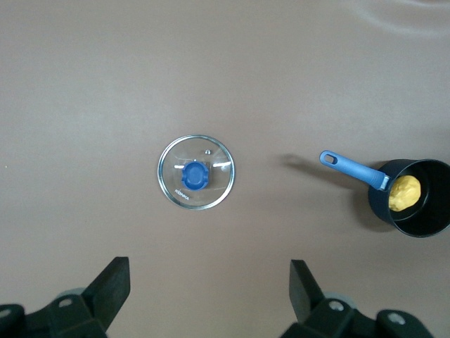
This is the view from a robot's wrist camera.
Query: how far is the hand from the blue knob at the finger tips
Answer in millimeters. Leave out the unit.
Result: 411
